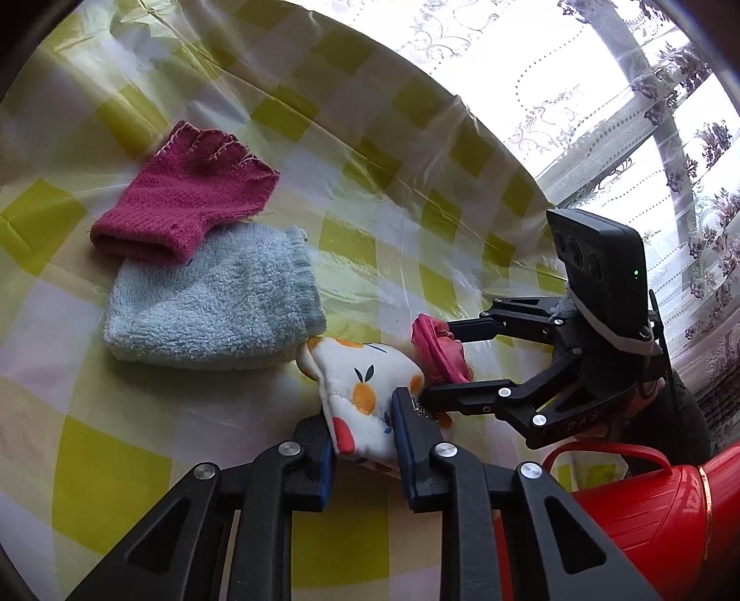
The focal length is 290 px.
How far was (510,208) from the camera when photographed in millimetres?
371

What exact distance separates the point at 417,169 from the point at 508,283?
0.671 feet

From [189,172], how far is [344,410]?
0.654 ft

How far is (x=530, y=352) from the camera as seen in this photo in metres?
0.348

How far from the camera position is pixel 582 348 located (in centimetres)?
13.1

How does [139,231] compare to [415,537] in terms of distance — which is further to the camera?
[415,537]

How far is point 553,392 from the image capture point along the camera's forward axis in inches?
4.91

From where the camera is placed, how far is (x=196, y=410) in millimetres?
108

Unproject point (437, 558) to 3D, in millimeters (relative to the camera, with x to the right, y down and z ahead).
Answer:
(45, 150, 128)

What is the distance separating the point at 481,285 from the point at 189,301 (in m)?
0.349

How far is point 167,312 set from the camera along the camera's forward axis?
0.097m

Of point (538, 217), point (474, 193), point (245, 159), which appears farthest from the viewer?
point (538, 217)

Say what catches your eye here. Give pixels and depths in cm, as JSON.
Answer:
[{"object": "orange-print white pouch", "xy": [365, 388], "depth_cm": 11.0}]

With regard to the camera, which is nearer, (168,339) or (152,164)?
(168,339)

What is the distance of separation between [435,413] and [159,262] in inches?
6.81

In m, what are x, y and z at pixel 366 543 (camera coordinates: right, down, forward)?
(0.001, 0.118, 0.116)

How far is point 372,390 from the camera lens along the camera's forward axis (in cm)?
11.2

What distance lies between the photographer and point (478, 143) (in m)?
0.310
